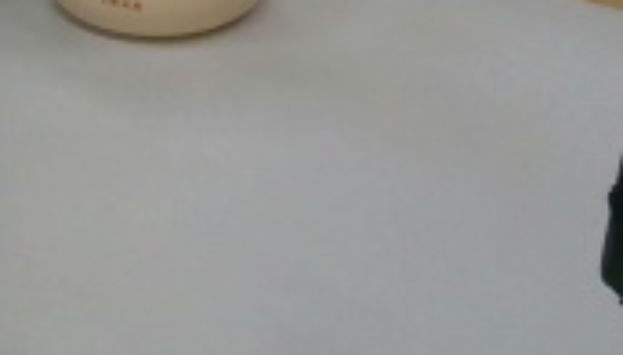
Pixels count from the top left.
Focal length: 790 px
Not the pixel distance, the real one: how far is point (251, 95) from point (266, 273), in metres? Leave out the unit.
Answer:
0.095
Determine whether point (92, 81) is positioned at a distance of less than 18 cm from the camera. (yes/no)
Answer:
no
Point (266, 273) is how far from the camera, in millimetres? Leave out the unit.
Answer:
231
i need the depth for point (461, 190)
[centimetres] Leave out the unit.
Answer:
27.3
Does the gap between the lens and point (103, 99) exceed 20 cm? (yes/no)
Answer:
yes
